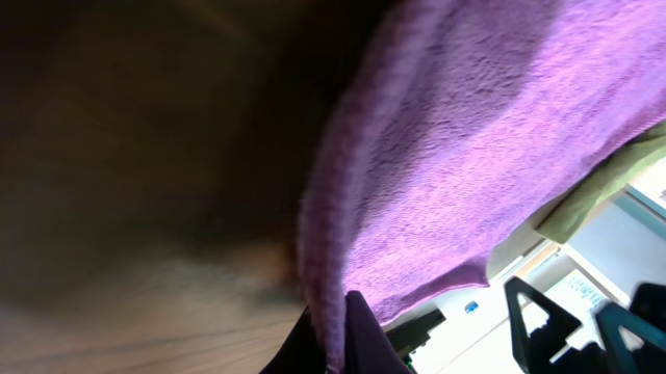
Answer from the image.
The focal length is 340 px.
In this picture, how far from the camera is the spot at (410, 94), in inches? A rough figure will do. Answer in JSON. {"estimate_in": 3}
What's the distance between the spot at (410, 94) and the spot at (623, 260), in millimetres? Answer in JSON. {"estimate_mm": 2955}
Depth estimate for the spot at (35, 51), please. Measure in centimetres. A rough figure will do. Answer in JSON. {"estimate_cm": 3}
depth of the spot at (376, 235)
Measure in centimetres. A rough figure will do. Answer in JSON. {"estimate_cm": 11}
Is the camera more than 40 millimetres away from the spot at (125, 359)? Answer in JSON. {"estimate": true}
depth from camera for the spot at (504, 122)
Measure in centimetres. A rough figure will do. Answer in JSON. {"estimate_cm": 10}
